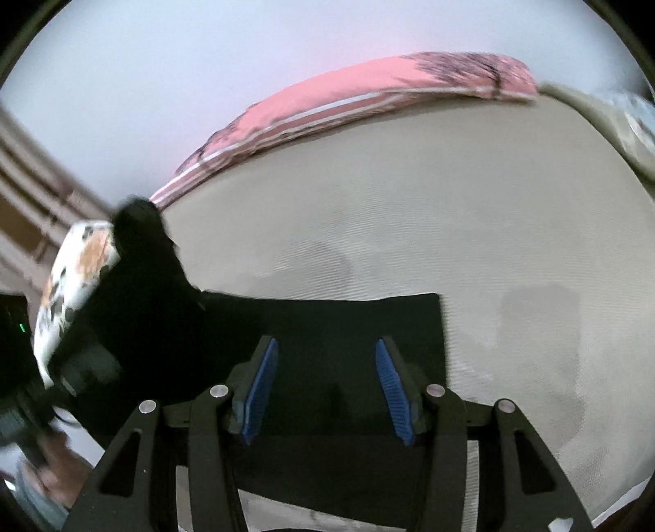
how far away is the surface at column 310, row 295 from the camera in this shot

26.4 cm

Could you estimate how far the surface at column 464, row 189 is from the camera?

24.0 cm

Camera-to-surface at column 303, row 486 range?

17.0 cm

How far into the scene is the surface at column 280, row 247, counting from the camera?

31.4 cm

